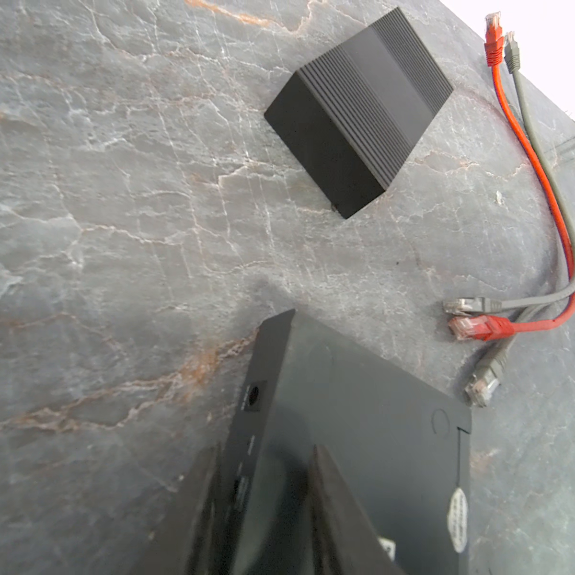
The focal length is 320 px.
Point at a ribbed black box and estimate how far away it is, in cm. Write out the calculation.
Location: (353, 110)
Edge pixels: (324, 53), (406, 159)
Apparent span = √((406 - 324)² + (159 - 53)²) = 134 px
Actual span ≈ 6.4 cm
Distance = focal length × actual span / apparent span = 320 × 6.4 / 134 = 15.3 cm
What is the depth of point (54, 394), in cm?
9.3
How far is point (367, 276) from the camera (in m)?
0.172
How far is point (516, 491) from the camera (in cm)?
18.6
